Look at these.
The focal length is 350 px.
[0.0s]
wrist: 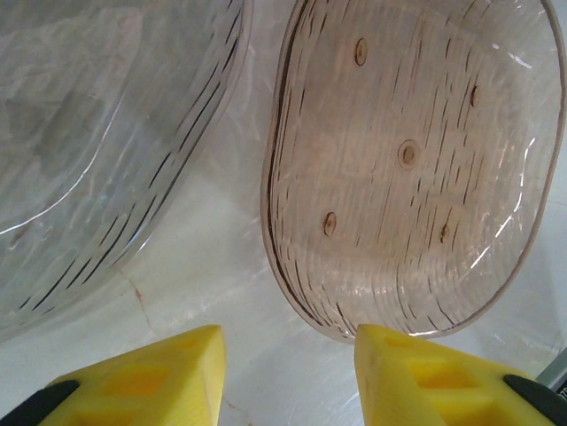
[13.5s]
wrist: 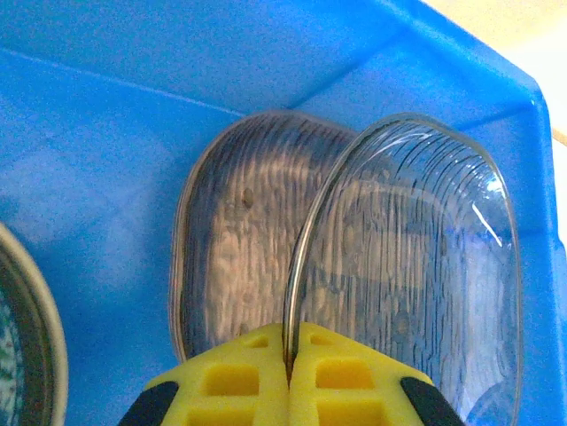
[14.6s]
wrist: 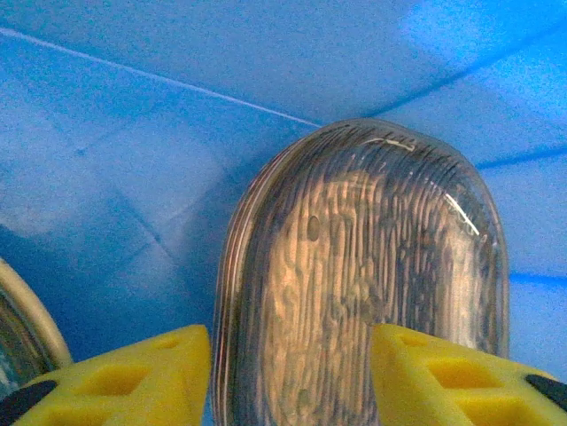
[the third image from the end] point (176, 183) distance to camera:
10.4 centimeters
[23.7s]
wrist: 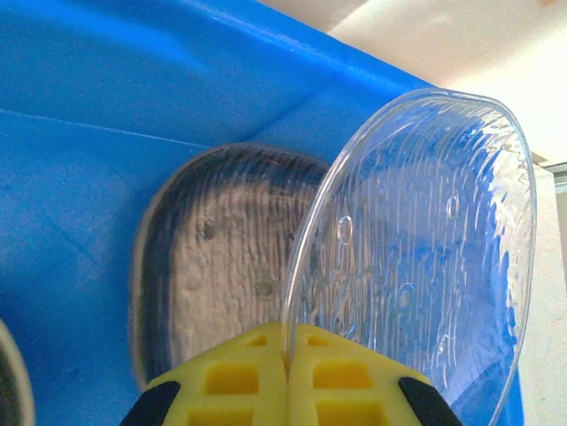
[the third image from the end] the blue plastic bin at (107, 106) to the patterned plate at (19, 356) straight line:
9.5 centimeters
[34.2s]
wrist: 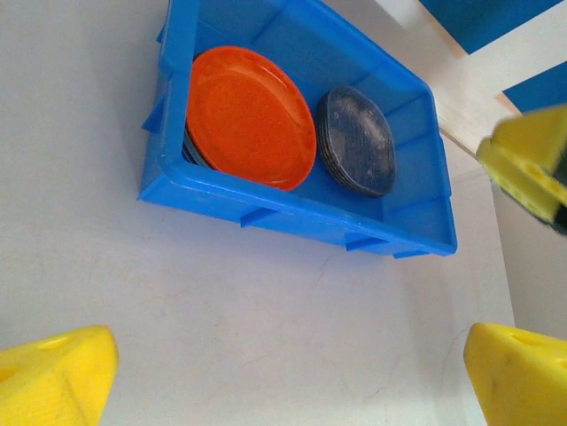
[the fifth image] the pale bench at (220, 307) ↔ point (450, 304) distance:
41.6 centimeters
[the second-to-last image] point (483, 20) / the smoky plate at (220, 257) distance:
24.9 centimeters
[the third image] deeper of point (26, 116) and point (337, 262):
Point (337, 262)
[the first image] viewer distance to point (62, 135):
8.9 centimeters
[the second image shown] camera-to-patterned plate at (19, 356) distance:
10.0 centimeters
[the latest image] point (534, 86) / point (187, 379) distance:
72.0 centimeters
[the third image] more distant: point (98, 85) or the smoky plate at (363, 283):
The smoky plate at (363, 283)
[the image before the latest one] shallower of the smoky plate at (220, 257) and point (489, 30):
The smoky plate at (220, 257)
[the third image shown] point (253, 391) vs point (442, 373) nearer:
Point (442, 373)
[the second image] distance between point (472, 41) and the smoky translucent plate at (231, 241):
12.7 centimeters
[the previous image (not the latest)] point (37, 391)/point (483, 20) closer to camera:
Point (37, 391)
